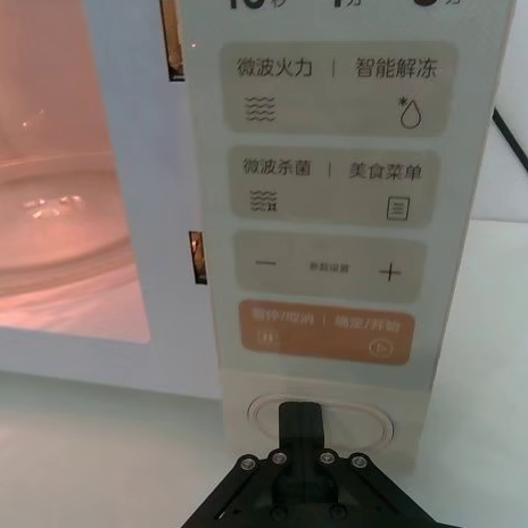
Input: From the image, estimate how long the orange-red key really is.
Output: I make the orange-red key about 6.0 centimeters.
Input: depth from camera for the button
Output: Around 17.9 centimeters.
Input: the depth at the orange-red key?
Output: That's 15.7 centimeters.
